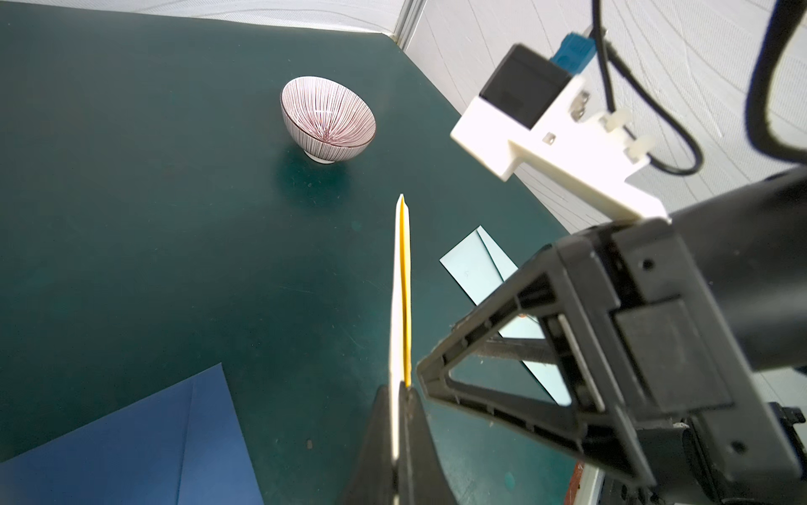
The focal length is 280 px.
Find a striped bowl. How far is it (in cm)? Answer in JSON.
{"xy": [329, 120], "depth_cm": 37.6}
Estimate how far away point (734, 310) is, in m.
0.079
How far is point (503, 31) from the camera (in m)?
0.538
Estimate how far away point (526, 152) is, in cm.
10.6
